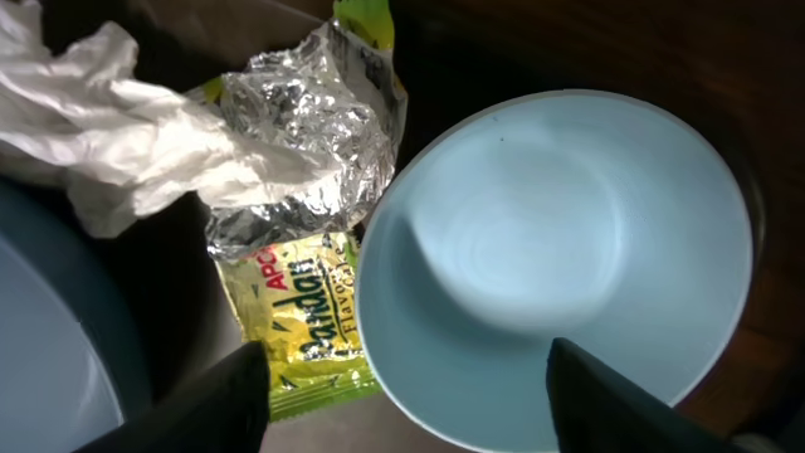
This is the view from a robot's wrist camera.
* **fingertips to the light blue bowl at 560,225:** 10.3 centimeters
